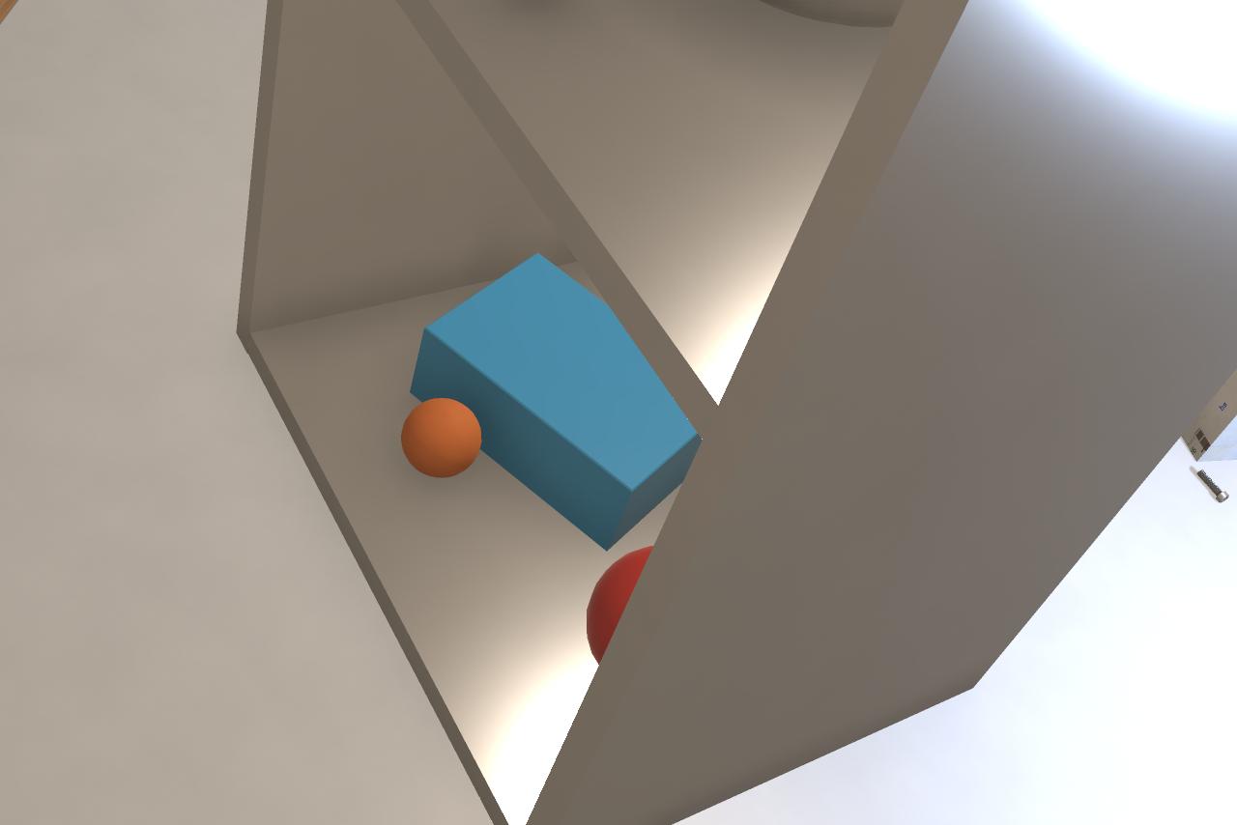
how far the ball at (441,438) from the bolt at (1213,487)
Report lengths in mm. Roughly 525 millimetres.
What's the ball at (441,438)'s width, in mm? Roughly 41 millimetres.
